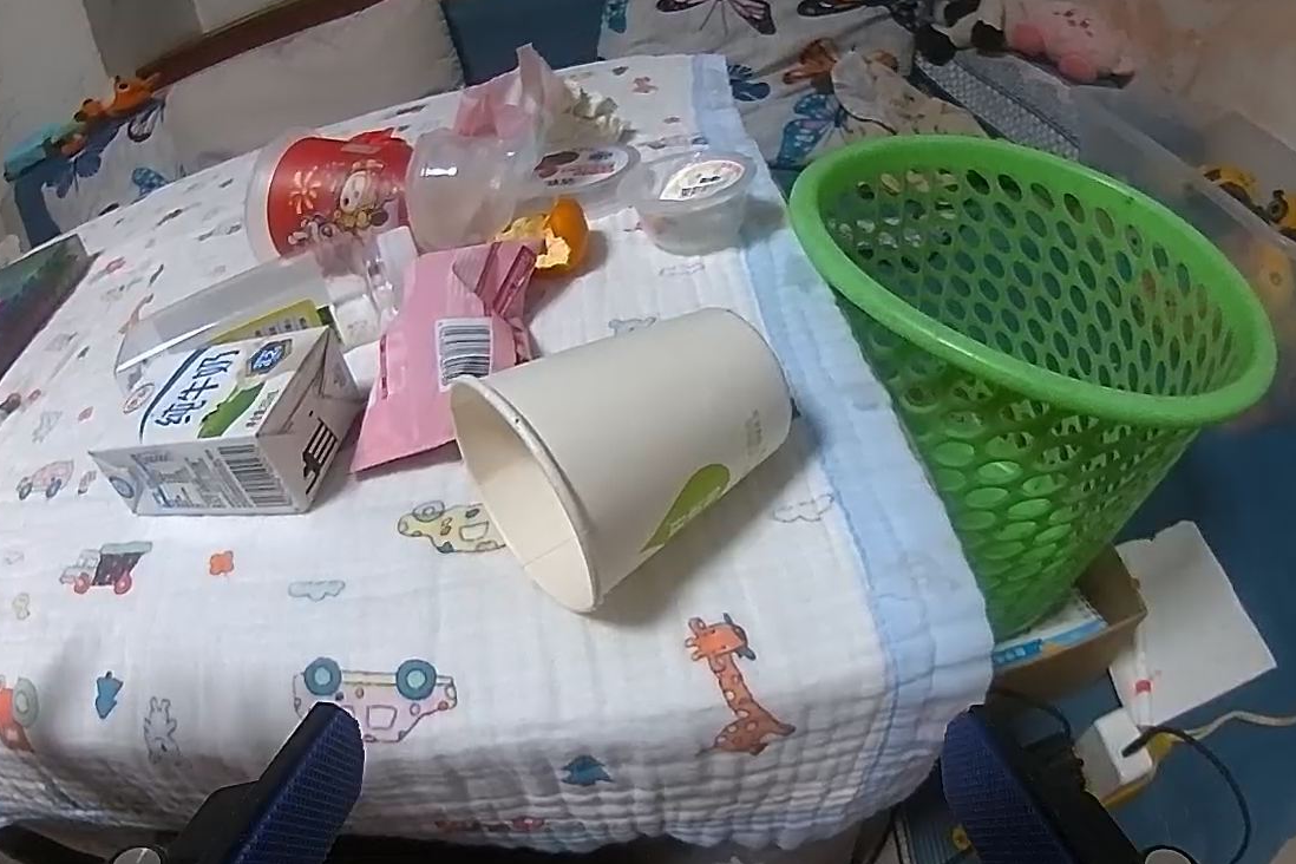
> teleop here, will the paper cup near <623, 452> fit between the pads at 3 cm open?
no
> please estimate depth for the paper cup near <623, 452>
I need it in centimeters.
~18.2 cm
